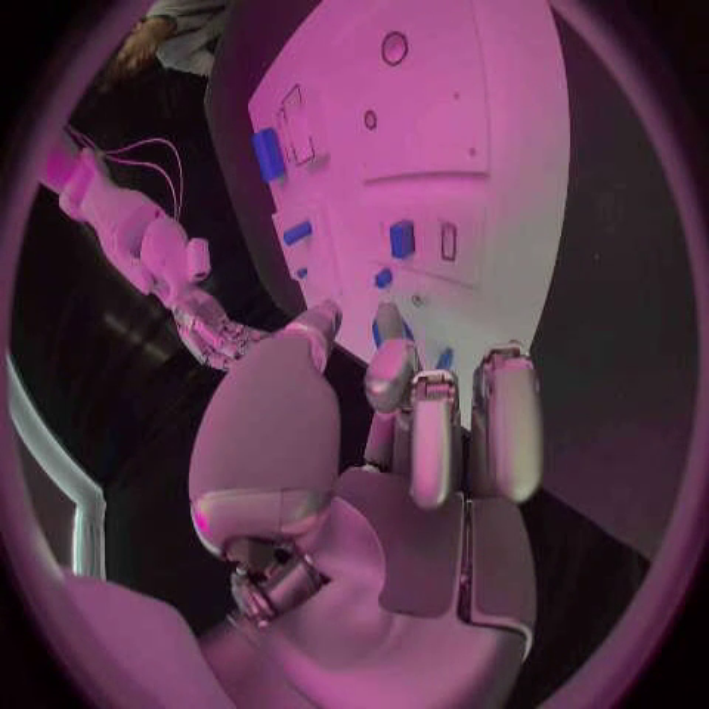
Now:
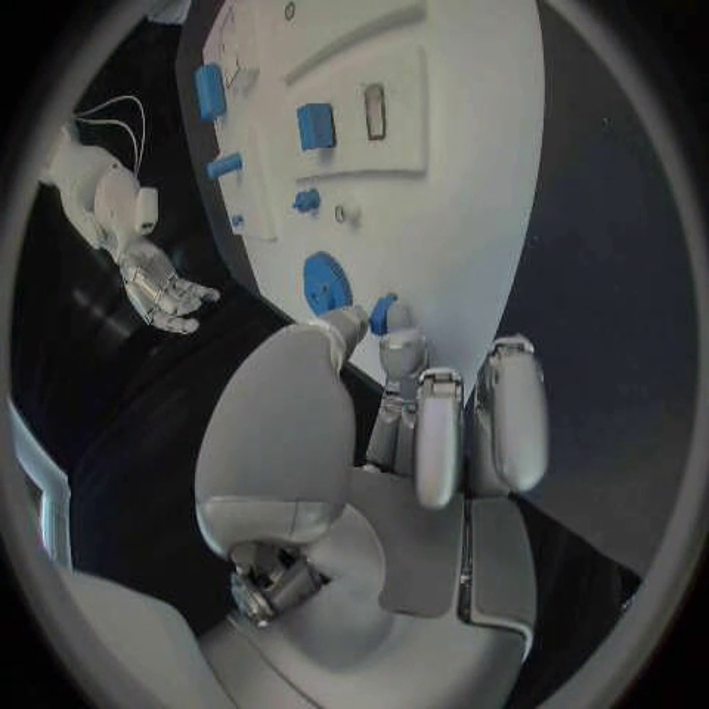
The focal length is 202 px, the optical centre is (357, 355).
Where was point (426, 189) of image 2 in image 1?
[480, 296]
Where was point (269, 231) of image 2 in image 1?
[338, 290]
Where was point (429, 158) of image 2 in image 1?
[482, 278]
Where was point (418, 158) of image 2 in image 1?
[476, 278]
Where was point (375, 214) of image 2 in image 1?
[441, 303]
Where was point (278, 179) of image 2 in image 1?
[352, 254]
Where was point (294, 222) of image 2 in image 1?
[367, 290]
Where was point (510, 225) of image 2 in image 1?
[533, 324]
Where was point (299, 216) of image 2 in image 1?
[373, 288]
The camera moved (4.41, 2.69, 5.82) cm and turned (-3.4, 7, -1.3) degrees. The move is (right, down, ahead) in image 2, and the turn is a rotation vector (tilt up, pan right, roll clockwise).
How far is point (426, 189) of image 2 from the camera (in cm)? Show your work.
Match in image 1: (480, 296)
Lens distortion: too large to triangulate
Depth ≈ 9.0 cm
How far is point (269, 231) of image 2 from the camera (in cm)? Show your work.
Match in image 1: (338, 290)
Lens distortion: too large to triangulate
Depth ≈ 20.3 cm
